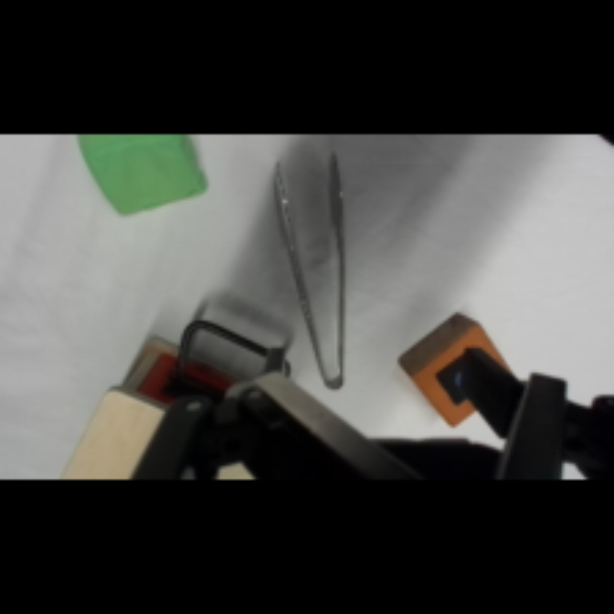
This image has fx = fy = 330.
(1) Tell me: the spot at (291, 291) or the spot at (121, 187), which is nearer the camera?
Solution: the spot at (121, 187)
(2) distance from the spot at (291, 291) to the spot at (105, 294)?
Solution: approximately 7.3 in
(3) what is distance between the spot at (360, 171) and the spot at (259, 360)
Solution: approximately 8.8 in
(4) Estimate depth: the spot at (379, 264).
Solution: approximately 14.1 in
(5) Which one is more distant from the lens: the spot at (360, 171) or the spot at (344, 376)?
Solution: the spot at (344, 376)
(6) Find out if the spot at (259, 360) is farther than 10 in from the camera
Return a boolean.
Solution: true
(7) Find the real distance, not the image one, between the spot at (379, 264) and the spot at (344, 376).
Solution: approximately 5.4 in
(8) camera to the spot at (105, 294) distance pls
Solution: approximately 12.9 in
